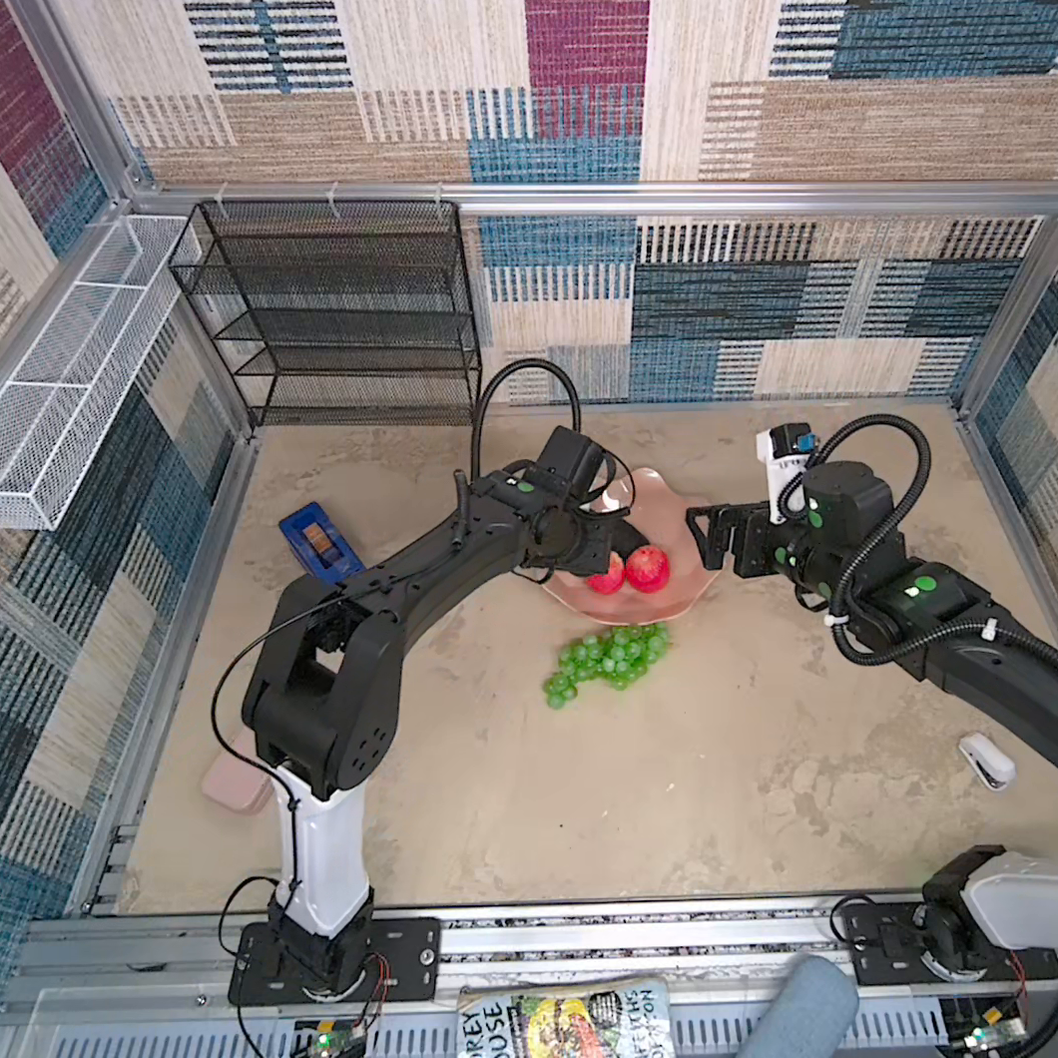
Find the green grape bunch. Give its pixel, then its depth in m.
(616, 656), 0.900 m
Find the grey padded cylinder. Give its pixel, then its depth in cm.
(812, 1008), 69.6 cm
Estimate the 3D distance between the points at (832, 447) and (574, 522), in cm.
27.0
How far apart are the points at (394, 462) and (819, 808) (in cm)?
76.0
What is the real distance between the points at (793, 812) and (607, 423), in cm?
63.0
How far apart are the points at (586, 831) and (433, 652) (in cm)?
28.9
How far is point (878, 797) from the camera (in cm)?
84.9
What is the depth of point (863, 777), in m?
0.865
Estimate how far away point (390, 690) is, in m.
0.524
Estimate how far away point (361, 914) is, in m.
0.664
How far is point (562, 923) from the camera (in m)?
0.782
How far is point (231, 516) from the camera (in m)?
1.129
